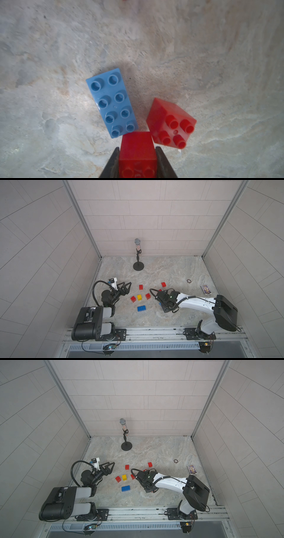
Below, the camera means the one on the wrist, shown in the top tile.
Input: What depth does the camera see the light blue brick at (x=111, y=102) at (inches)? Leave out the unit.
Output: 3.7
Input: To pick up the light blue brick at (x=111, y=102), how wide is it across (inches)? Leave out the unit.
Output: 1.2
Input: Measure longest side of the light blue brick at (x=111, y=102). [inches] Leave out the unit.
Output: 2.4
